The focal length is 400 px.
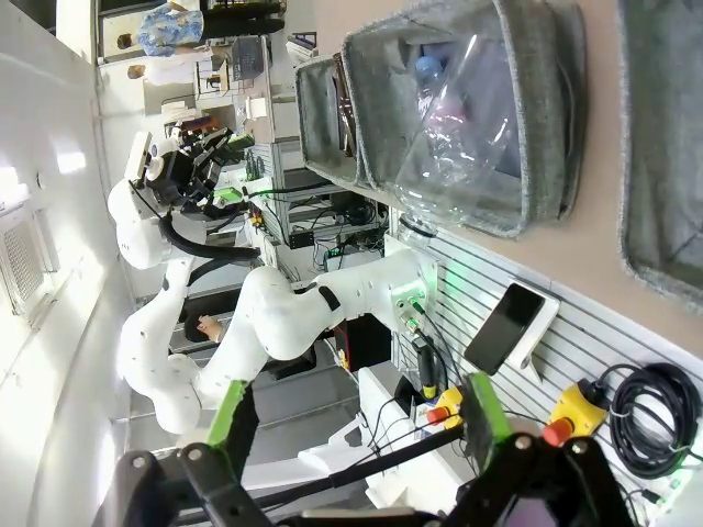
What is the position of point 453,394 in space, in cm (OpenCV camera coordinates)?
(21.8, 26.6, 81.9)

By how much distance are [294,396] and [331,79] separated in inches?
134.40

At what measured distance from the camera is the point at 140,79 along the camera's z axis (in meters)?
4.057

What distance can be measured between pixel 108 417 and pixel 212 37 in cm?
392.9

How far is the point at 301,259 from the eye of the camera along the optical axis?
241.6 cm

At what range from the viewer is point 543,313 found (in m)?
0.555

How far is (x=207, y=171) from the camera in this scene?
563mm

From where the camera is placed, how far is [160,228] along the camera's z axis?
1.903ft

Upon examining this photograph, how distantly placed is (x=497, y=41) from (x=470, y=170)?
158mm

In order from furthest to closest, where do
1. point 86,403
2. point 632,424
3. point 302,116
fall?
1. point 86,403
2. point 302,116
3. point 632,424

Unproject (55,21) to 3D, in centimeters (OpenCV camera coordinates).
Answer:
(-365.3, -309.0, 311.9)

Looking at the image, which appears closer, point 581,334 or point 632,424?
point 632,424

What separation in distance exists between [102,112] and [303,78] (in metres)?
4.801

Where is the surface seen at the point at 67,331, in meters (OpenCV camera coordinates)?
(-2.337, 0.474, 2.628)

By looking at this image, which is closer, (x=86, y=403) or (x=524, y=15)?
(x=524, y=15)

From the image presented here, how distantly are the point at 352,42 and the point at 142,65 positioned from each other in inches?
185.33

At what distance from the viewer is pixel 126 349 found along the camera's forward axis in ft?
2.340

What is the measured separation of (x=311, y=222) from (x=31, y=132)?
2.682 metres

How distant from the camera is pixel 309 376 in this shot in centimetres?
396.0

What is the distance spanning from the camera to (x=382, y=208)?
239.7cm

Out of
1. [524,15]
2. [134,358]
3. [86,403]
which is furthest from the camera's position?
[86,403]

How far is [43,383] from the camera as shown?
2049mm

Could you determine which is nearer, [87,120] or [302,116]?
[302,116]
